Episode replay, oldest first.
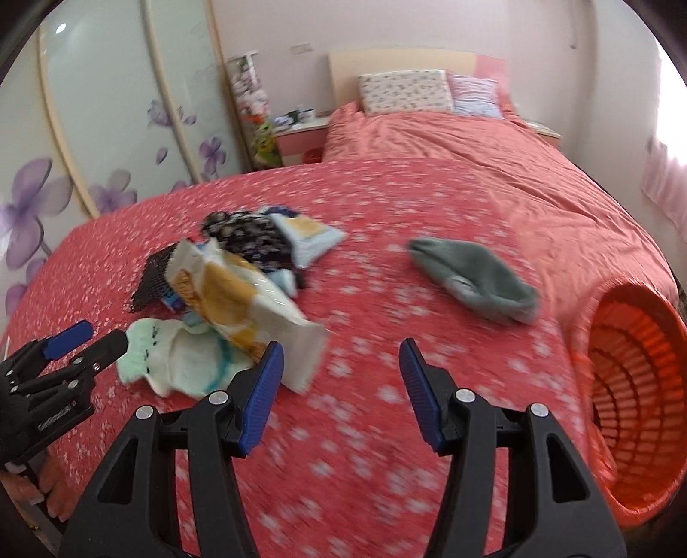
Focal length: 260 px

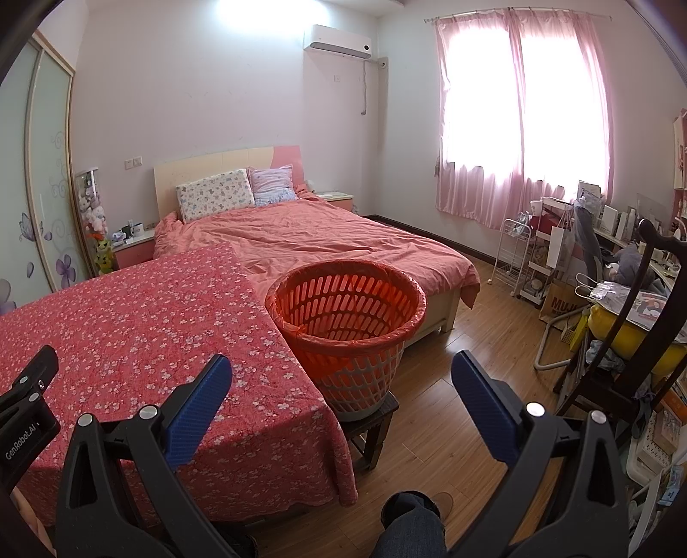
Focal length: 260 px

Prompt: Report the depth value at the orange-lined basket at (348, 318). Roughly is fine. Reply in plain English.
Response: I'd estimate 59 cm.

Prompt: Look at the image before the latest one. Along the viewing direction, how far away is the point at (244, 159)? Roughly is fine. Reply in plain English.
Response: 203 cm or so.

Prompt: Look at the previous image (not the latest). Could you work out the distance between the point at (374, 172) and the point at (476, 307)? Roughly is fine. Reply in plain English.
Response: roughly 25 cm

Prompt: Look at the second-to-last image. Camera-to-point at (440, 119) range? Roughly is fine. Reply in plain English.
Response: Somewhere near 139 cm.

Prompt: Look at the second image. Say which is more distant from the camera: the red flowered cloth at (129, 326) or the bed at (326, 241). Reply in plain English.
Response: The bed lies farther out.

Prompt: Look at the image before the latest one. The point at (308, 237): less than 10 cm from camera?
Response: no

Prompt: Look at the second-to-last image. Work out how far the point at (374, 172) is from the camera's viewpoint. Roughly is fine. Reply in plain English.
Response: I'd estimate 35 cm.

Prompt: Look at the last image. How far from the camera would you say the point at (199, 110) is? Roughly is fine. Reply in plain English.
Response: It's 175 cm away.

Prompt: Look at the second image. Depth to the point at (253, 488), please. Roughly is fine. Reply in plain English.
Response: I'd say 23 cm.

